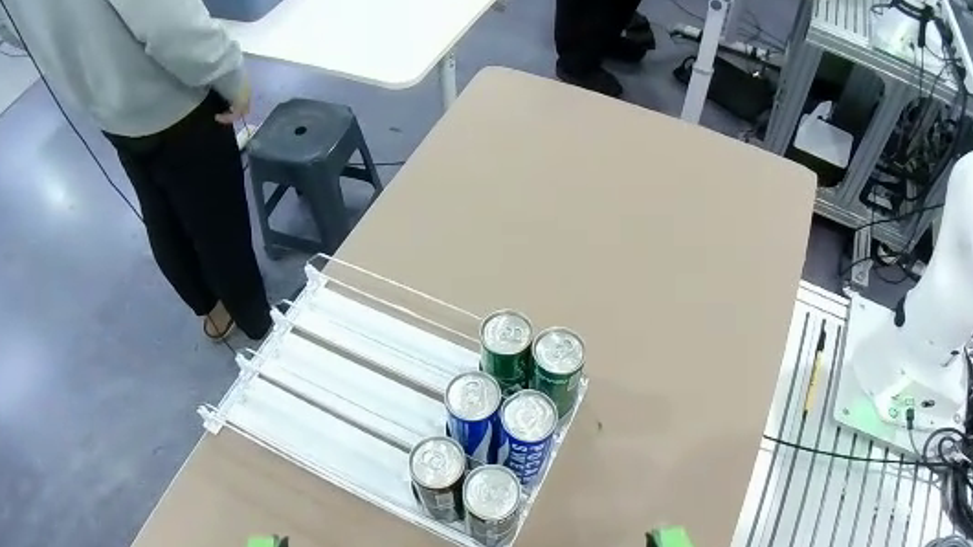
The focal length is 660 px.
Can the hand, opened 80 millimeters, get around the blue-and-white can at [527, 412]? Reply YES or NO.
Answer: YES
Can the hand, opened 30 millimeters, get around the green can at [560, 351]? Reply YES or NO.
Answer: NO
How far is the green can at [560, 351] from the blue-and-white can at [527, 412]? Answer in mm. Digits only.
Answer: 72
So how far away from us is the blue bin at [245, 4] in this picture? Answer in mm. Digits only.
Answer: 1196
